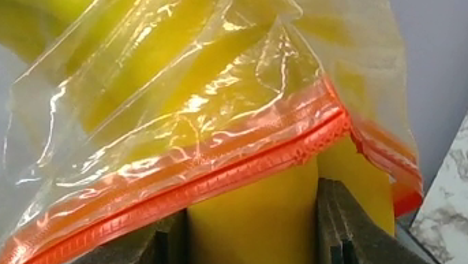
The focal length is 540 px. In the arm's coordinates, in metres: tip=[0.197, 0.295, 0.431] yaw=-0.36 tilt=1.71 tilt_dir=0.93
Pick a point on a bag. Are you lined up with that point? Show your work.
Bag: at (86, 51)
Where the gripper would land if lowered vertically: (257, 188)
Error right in the picture ≈ 0.014 m, after correcting for the viewing angle (in raw pixels, the point is left of the landing spot)
Error up in the picture ≈ 0.009 m
Picture right, in the arm's axes = (cos(yaw), sin(yaw)) = (cos(-0.36), sin(-0.36)) = (0.936, -0.352)
Picture up, in the arm's axes = (-sin(yaw), cos(yaw)) = (0.352, 0.936)
Move = error right · picture right + error up · picture up = 0.014 · (0.936, -0.352) + 0.009 · (0.352, 0.936) = (0.016, 0.003) m
Goal = tip + move = (0.197, 0.295) + (0.016, 0.003) = (0.213, 0.298) m
Distance to move = √(0.016² + 0.003²) = 0.016 m
Lined up (within 0.02 m)? 0.016 < 0.02, so yes
